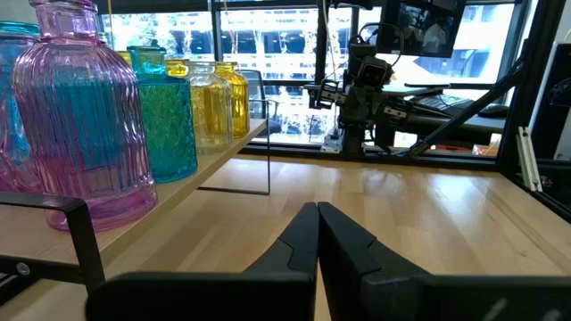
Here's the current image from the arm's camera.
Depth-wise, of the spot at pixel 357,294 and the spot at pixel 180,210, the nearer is the spot at pixel 357,294.
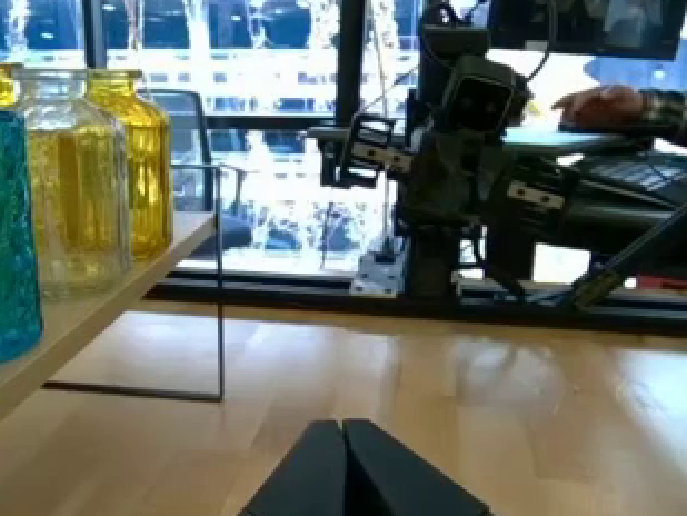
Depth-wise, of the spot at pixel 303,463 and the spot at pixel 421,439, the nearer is the spot at pixel 303,463.
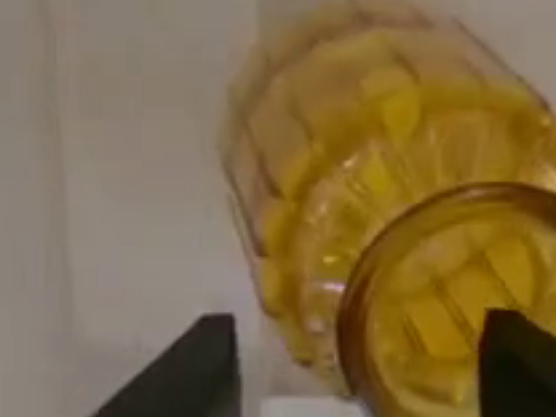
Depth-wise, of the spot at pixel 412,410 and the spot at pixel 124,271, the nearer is the spot at pixel 412,410.
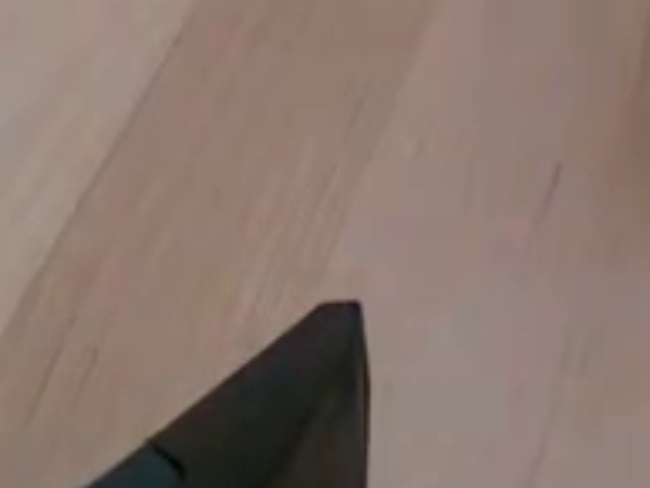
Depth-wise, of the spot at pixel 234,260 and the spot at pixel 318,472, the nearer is the spot at pixel 318,472.
